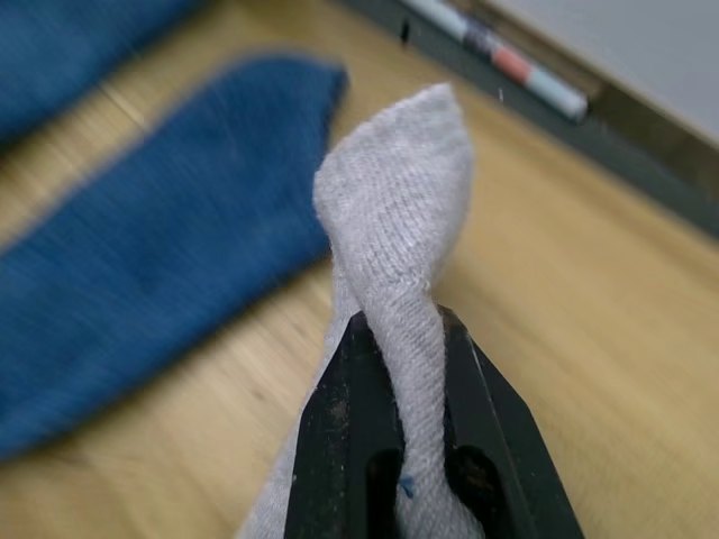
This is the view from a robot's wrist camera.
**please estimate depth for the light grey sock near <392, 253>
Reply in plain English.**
The estimated depth of the light grey sock near <392, 253> from the camera is 3.0 inches.

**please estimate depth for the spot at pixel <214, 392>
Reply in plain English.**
The estimated depth of the spot at pixel <214, 392> from the camera is 5.6 inches.

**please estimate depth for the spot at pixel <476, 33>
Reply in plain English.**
The estimated depth of the spot at pixel <476, 33> from the camera is 38.9 inches.

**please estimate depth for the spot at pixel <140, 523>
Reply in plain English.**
The estimated depth of the spot at pixel <140, 523> from the camera is 4.9 inches.

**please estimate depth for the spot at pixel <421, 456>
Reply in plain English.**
The estimated depth of the spot at pixel <421, 456> from the camera is 2.4 inches.

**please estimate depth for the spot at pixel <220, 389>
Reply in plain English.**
The estimated depth of the spot at pixel <220, 389> from the camera is 5.6 inches.

